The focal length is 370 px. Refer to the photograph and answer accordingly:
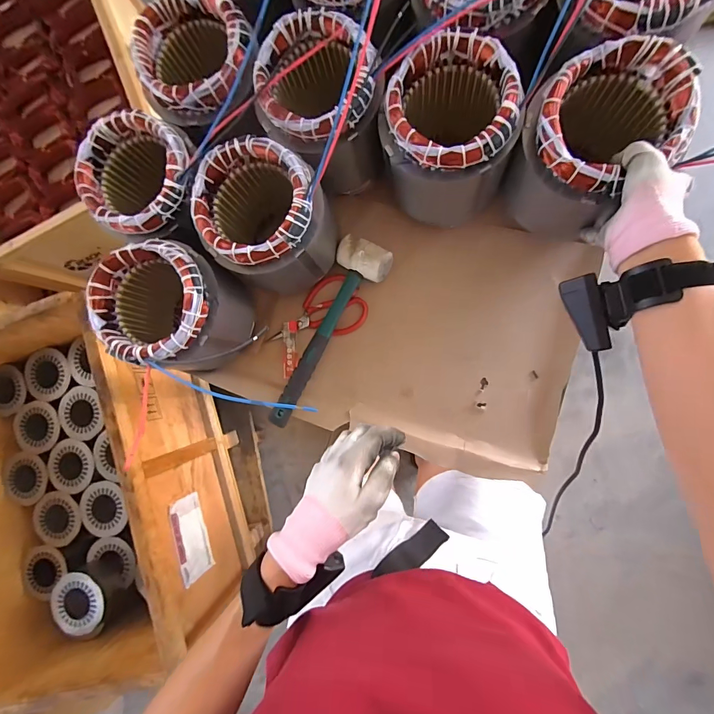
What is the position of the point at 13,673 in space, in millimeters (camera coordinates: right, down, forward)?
(-802, 737, 857)

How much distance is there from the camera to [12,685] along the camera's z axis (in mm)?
845

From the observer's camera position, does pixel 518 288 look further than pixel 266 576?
Yes

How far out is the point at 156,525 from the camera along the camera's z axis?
31.30 inches

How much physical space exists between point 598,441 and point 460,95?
1063 millimetres

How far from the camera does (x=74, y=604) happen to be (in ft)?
2.887

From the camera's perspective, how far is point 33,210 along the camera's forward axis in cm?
99.4

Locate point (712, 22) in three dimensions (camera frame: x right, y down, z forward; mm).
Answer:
(1031, -972, 1066)

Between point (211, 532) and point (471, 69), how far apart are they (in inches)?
44.18

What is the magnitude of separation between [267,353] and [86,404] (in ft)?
2.477

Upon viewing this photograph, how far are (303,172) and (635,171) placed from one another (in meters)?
0.315

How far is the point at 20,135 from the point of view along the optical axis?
39.75 inches

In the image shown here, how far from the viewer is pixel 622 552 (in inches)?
41.23

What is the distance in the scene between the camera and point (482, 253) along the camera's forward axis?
49.5cm

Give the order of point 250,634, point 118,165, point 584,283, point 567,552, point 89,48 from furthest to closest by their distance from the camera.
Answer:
point 567,552 > point 89,48 > point 118,165 > point 584,283 > point 250,634

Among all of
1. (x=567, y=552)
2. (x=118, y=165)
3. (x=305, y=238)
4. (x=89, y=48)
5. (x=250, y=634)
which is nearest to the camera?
(x=250, y=634)

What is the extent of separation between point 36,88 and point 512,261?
137.3cm

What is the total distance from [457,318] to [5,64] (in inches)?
57.68

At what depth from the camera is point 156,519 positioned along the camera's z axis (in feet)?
2.644

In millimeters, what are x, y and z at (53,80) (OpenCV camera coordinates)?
(-836, -762, 1013)

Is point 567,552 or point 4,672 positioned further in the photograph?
point 567,552

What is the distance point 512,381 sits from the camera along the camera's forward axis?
0.499 meters

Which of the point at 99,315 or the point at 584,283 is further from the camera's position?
the point at 99,315
